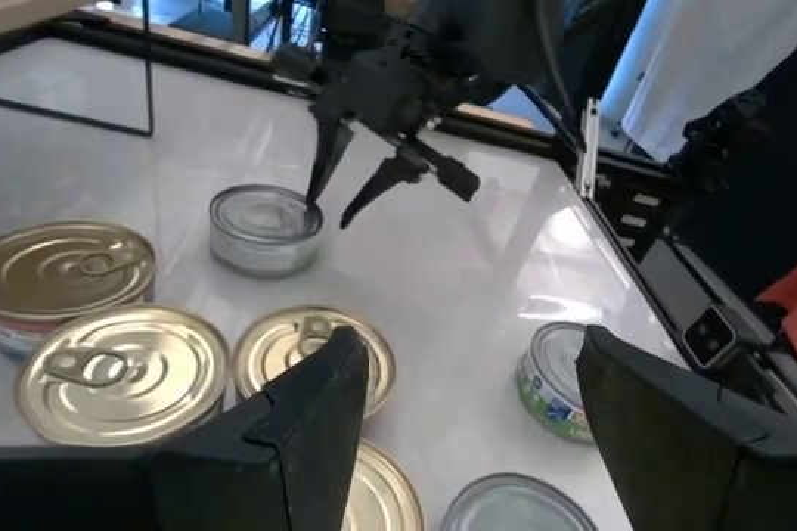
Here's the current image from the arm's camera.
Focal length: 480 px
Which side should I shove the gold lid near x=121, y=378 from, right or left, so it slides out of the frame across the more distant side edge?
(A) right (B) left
B
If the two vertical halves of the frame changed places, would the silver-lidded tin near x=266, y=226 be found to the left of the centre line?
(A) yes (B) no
B
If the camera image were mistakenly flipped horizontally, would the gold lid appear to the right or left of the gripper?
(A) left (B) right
B
